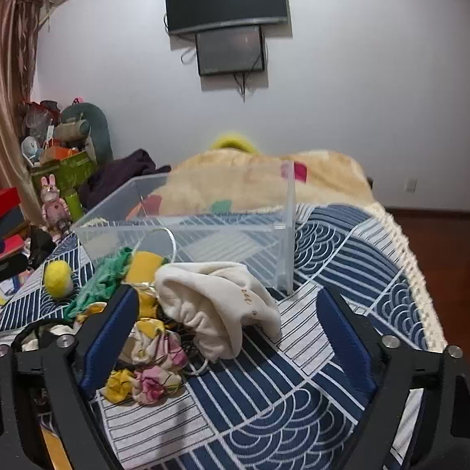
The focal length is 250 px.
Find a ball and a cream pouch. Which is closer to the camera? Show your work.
Ball: at (57, 277), depth ≈ 25.5 cm
Cream pouch: at (216, 301), depth ≈ 15.1 cm
Comparison: 15.1 < 25.5
Answer: cream pouch
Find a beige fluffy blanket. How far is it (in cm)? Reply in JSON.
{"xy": [254, 186], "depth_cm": 34.9}
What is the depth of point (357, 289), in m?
0.200
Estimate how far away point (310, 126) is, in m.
1.411
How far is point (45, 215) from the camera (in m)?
0.973
